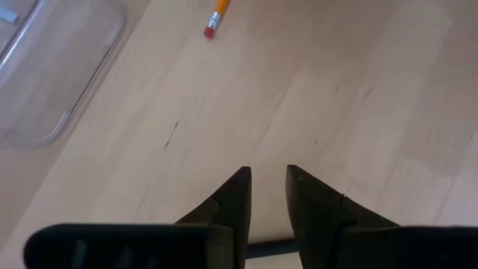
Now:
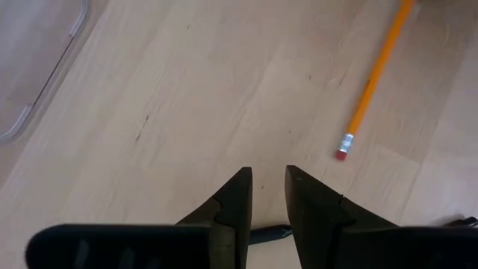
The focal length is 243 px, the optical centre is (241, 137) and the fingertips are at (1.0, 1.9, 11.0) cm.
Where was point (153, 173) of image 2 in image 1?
[180, 180]
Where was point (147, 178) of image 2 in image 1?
[174, 185]
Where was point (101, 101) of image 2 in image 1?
[133, 109]
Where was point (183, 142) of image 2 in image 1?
[209, 150]
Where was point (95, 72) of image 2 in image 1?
[128, 80]
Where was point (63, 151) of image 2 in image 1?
[96, 156]
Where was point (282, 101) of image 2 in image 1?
[309, 111]
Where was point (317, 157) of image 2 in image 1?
[345, 168]
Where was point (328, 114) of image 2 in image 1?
[356, 125]
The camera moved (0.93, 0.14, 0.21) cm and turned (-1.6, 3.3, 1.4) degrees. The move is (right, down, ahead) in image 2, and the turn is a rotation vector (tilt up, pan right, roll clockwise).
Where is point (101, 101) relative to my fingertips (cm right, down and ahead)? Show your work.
Same point in image 1: (133, 109)
Lens distortion: small
With the camera's turn undone = (133, 109) rotated by (1.6, -3.3, -1.4) degrees = (115, 104)
Disparity in x = 115 − 101 = 14 px
Pixels from centre = 115 − 241 = -126 px
Depth = (focal length × move right − pixels from centre × move ahead) ÷ disparity = (243 × 0.93 − (-126) × 0.21) ÷ 14 = (225.99 − (-26.46)) ÷ 14 = 252.45 ÷ 14 = 18.0 cm
Right of the camera = (x − centre x) × depth ÷ focal length = (101 − 241) × 18.0 ÷ 243 = -10.4 cm
Down from the camera = (y − centre y) × depth ÷ focal length = (101 − 137) × 18.0 ÷ 243 = -2.7 cm
Offset = (right, down, depth) − fingertips = (-10.4, -2.7, 18.0) − (1.0, 1.9, 11.0) = (-11.4, -4.6, 7.0) cm
Would closing now pinch that exact spot? no
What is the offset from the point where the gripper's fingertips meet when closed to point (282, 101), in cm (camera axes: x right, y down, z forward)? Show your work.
Same point in image 1: (309, 111)
Lens distortion: small
With the camera's turn undone = (309, 111) rotated by (1.6, -3.3, -1.4) degrees = (294, 103)
Disparity in x = 294 − 282 = 12 px
Pixels from centre = 294 − 241 = 53 px
Depth = (focal length × move right − pixels from centre × move ahead) ÷ disparity = (243 × 0.93 − 53 × 0.21) ÷ 12 = (225.99 − 11.13) ÷ 12 = 214.86 ÷ 12 = 17.9 cm
Right of the camera = (x − centre x) × depth ÷ focal length = (282 − 241) × 17.9 ÷ 243 = 3.0 cm
Down from the camera = (y − centre y) × depth ÷ focal length = (101 − 137) × 17.9 ÷ 243 = -2.7 cm
Offset = (right, down, depth) − fingertips = (3.0, -2.7, 17.9) − (1.0, 1.9, 11.0) = (2.0, -4.6, 6.9) cm
Would closing now pinch that exact spot? no
